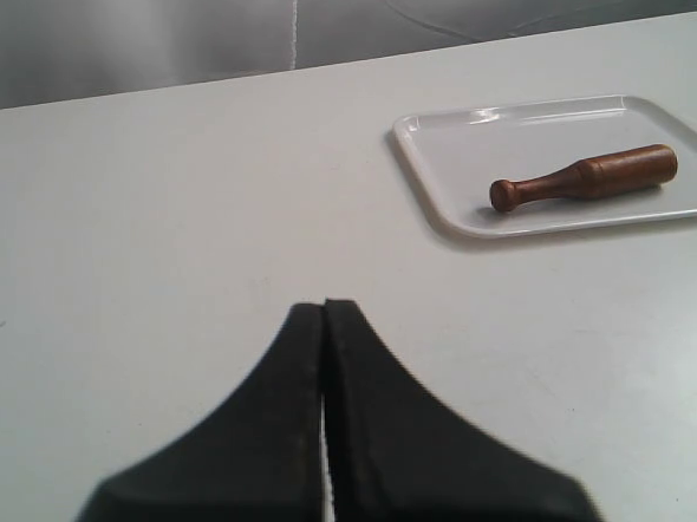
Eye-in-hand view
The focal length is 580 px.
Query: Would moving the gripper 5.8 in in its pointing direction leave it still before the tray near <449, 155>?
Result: yes
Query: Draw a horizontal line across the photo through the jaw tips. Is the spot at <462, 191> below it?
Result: no
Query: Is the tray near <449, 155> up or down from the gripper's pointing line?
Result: down
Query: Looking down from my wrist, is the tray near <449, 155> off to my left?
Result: no
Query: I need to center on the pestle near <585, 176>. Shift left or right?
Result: right
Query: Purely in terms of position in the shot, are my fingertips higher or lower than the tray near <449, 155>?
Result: lower
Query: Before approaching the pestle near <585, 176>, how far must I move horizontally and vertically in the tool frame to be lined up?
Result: 18.2 cm to the right, 4.5 cm down
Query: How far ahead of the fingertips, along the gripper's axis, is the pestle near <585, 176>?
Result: approx. 28.2 cm
